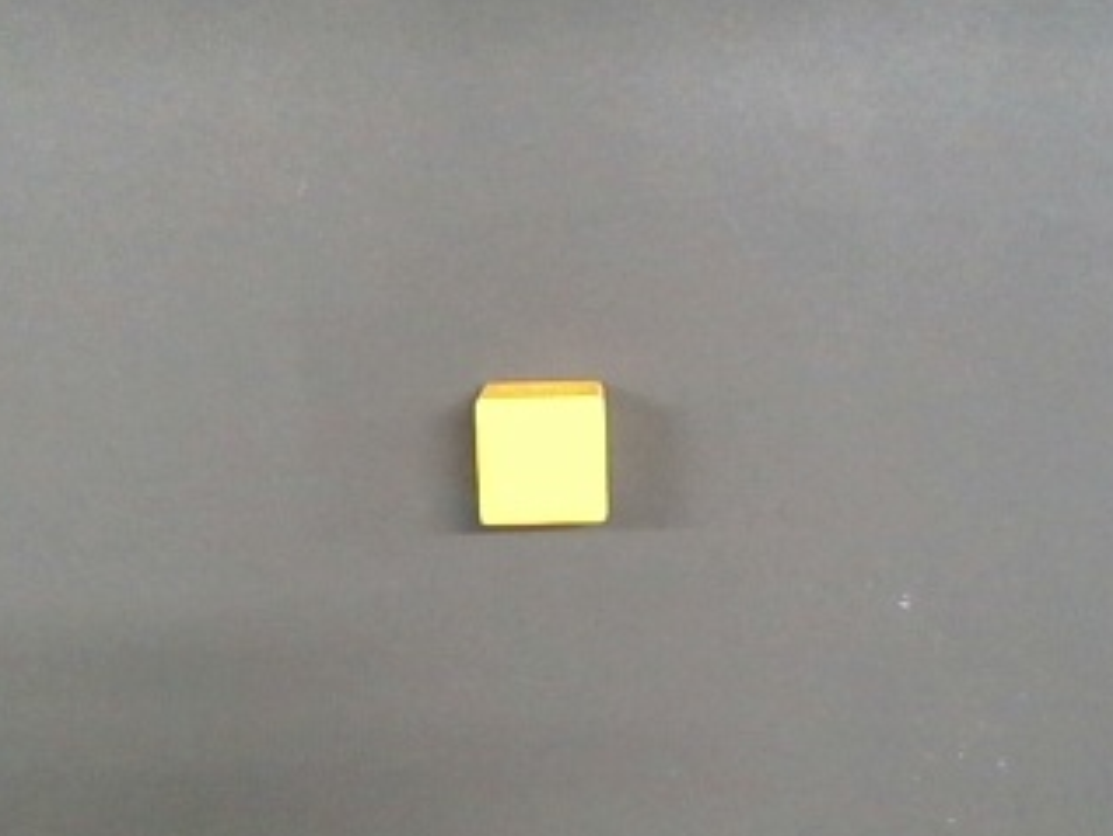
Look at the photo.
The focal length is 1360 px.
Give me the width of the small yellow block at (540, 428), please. Roughly 5.0cm
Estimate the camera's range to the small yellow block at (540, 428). Roughly 52.1cm
